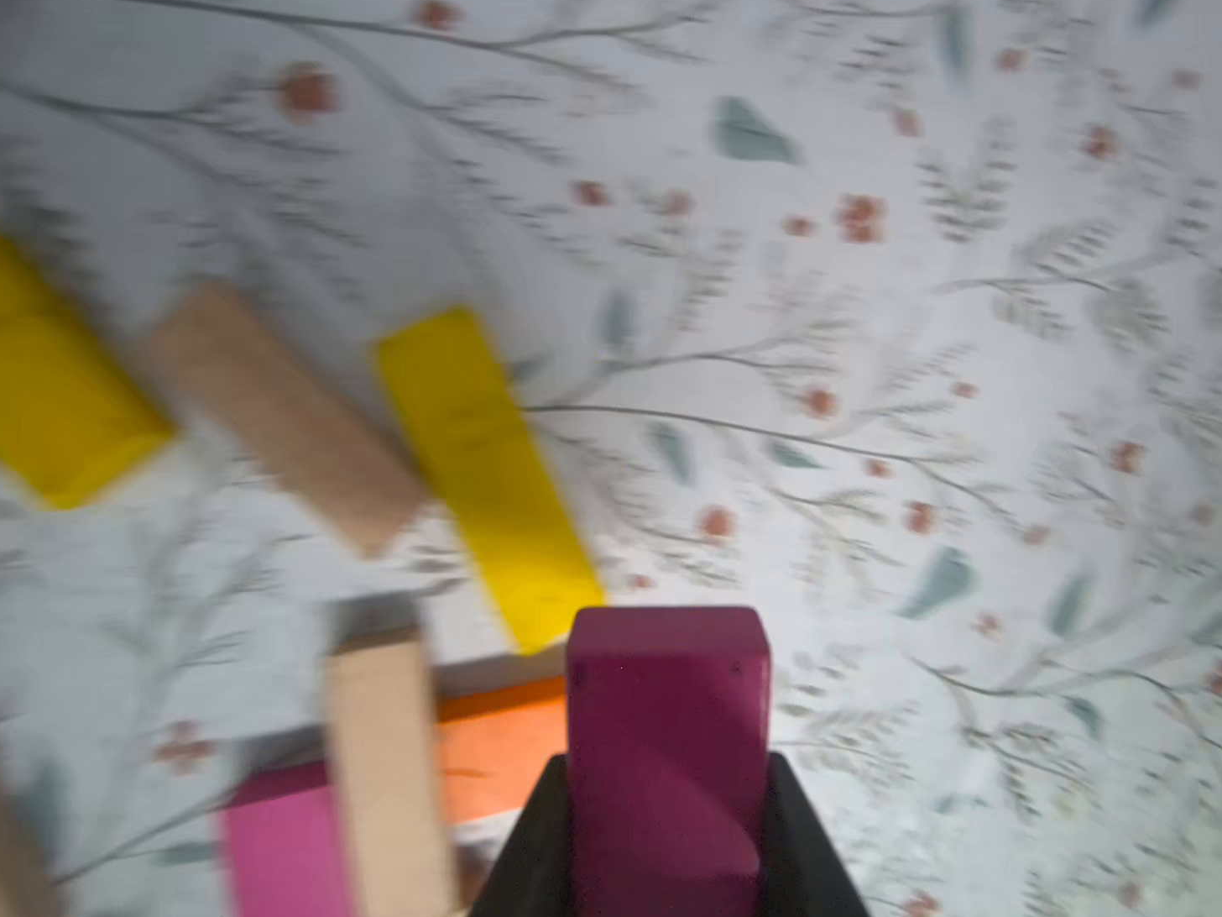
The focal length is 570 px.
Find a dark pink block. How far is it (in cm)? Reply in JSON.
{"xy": [670, 672], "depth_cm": 7.4}
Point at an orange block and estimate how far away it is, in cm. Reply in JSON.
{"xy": [502, 731], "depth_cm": 15.8}
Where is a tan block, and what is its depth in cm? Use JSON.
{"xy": [221, 357], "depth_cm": 14.0}
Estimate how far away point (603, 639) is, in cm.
7.6
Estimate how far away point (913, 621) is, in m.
0.203
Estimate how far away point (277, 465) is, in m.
0.144
